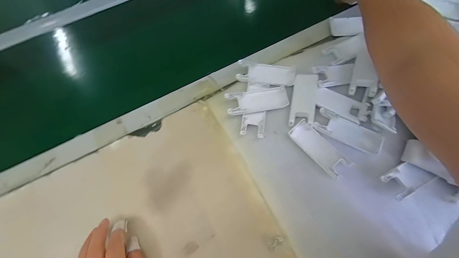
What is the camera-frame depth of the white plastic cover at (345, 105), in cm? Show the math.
Edge pixels: (316, 95), (366, 115)
Real size parallel to the image plane ≈ 9.0 cm
Size in the image = √((366 − 316)² + (115 − 95)²) = 54 px
Focal length ≈ 200 px
Distance = focal length × real size / size in the image = 200 × 9.0 / 54 = 33.3 cm
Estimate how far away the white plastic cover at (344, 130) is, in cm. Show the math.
Edge pixels: (315, 122), (379, 152)
Real size parallel to the image plane ≈ 11.6 cm
Size in the image = √((379 − 315)² + (152 − 122)²) = 71 px
Distance = focal length × real size / size in the image = 200 × 11.6 / 71 = 32.7 cm
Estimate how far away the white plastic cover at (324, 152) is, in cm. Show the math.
Edge pixels: (290, 129), (340, 176)
Real size parallel to the image plane ≈ 10.9 cm
Size in the image = √((340 − 290)² + (176 − 129)²) = 69 px
Distance = focal length × real size / size in the image = 200 × 10.9 / 69 = 31.6 cm
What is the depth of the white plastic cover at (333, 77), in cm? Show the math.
Edge pixels: (312, 69), (354, 65)
Real size parallel to the image plane ≈ 7.5 cm
Size in the image = √((354 − 312)² + (69 − 65)²) = 42 px
Distance = focal length × real size / size in the image = 200 × 7.5 / 42 = 35.7 cm
